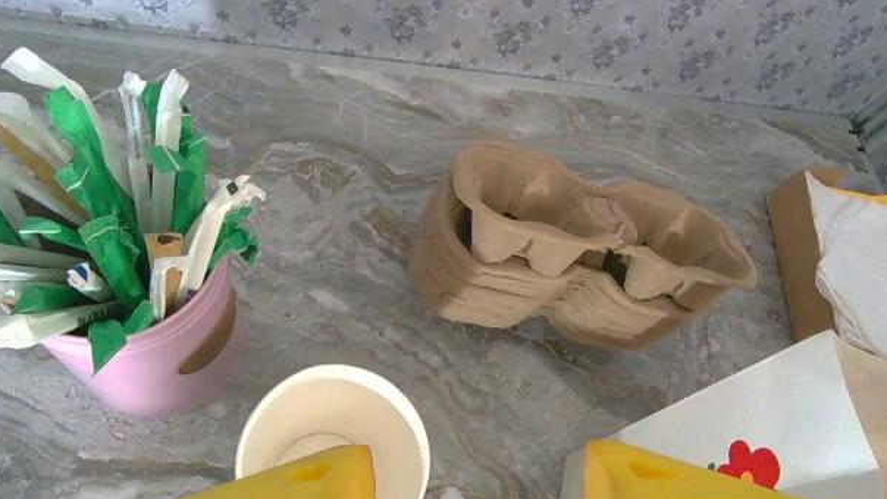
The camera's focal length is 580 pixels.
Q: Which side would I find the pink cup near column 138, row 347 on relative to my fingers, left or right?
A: Left.
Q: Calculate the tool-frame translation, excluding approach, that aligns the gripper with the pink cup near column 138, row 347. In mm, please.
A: Left: 163 millimetres and down: 87 millimetres.
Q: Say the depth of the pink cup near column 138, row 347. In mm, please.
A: About 277 millimetres.
